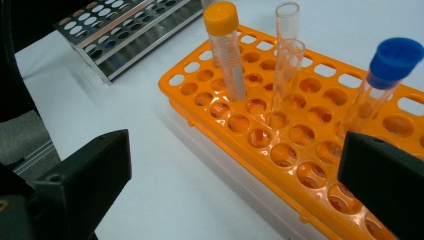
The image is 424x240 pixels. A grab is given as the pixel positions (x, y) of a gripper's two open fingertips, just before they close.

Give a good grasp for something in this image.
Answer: [[266, 72], [309, 97]]

